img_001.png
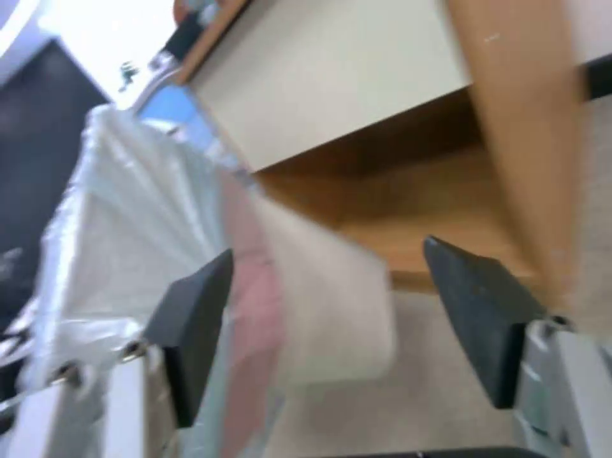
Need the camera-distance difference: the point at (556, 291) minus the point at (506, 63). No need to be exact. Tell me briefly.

Approximately 66 mm.

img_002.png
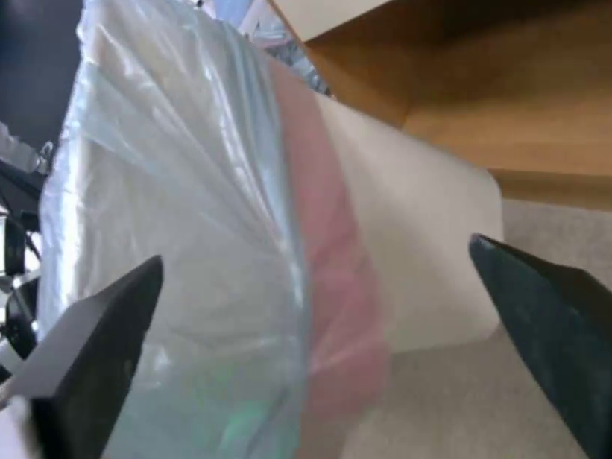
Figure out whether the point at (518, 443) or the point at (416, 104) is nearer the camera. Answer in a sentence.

The point at (518, 443) is nearer.

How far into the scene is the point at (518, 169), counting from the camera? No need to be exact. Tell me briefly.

Depth: 443 mm.

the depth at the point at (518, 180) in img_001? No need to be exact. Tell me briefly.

Roughly 323 mm.

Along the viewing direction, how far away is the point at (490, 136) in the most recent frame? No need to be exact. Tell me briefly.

Roughly 479 mm.

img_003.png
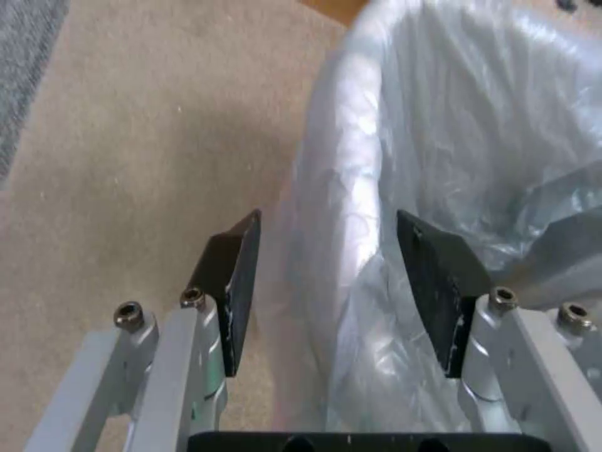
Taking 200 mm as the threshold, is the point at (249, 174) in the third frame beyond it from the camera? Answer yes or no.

Yes.

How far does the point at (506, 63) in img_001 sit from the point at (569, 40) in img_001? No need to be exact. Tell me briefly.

Around 278 mm.

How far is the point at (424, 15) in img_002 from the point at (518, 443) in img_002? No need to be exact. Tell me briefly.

Just about 518 mm.

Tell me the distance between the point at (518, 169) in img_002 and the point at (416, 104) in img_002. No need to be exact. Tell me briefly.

About 211 mm.

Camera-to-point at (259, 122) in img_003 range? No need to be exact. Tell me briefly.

Somewhere near 370 mm.

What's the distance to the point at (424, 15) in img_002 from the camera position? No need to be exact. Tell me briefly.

About 640 mm from the camera.

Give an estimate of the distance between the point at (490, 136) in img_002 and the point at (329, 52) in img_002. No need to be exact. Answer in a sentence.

It's about 234 mm.

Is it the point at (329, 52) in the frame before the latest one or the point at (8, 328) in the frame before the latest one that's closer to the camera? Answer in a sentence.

The point at (8, 328) in the frame before the latest one is in front.

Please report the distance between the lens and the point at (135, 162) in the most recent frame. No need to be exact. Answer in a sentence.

It's 324 mm away.

